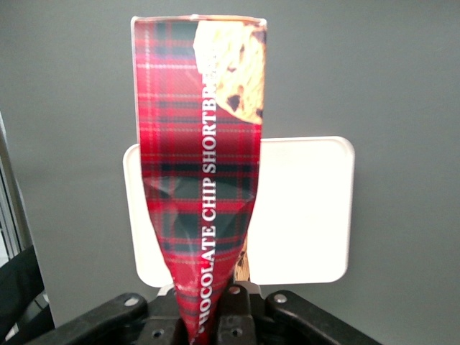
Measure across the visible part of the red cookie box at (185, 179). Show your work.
Actual size ≈ 3.9 cm
Endpoints: (142, 179), (258, 179)
Apparent size = 258 - 142 = 116 px
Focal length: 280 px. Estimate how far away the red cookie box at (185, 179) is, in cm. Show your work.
Depth = focal length × actual size / apparent size = 280 × 3.9 / 116 = 9.4 cm
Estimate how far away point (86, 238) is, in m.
0.505
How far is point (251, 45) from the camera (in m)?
0.089
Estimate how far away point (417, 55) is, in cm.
44.5
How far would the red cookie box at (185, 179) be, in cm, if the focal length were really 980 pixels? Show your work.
Depth = focal length × actual size / apparent size = 980 × 3.9 / 116 = 32.9 cm
